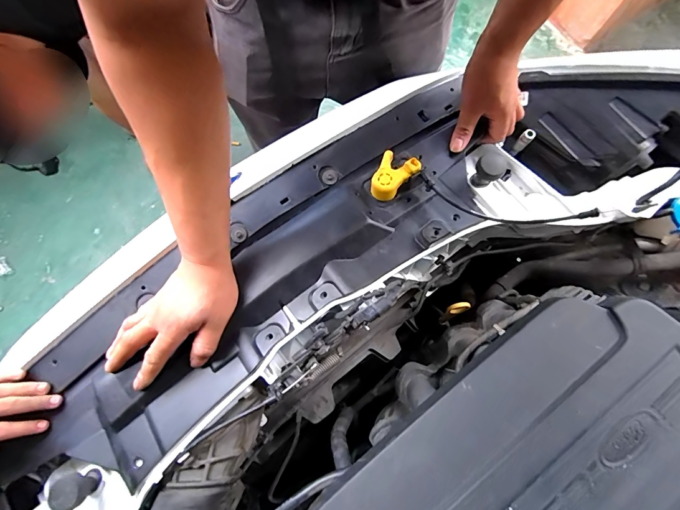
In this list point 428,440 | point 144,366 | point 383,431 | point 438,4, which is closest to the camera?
point 428,440

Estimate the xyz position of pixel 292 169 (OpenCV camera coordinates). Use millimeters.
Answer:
(-65, -119, 501)

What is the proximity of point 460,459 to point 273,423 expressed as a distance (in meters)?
0.25

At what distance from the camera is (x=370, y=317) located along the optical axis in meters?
0.42

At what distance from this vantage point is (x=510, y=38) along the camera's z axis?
0.42 metres

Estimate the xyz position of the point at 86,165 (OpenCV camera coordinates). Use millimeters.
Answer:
(-919, -324, 1310)

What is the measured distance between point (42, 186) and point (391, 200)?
1.36 metres

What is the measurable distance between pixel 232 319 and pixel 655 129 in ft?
2.06

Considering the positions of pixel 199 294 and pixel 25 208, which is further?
pixel 25 208

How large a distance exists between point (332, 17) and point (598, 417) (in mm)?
575

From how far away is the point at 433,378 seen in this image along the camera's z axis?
53.2cm

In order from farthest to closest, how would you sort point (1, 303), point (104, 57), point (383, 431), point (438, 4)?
point (1, 303), point (438, 4), point (383, 431), point (104, 57)

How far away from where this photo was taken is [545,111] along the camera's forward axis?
1.805ft

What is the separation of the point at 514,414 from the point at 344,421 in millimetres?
258

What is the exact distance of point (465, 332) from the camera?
53.9cm

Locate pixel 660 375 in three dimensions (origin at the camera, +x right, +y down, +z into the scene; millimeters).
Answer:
(319, 121, 360)

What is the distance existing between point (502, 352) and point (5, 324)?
156.4 cm

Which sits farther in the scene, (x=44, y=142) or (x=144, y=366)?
(x=44, y=142)

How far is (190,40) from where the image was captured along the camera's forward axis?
0.31 meters

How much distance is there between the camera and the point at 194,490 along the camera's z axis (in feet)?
1.32

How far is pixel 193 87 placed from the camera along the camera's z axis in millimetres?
332

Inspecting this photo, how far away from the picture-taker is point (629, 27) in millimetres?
1416

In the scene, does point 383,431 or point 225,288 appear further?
point 383,431
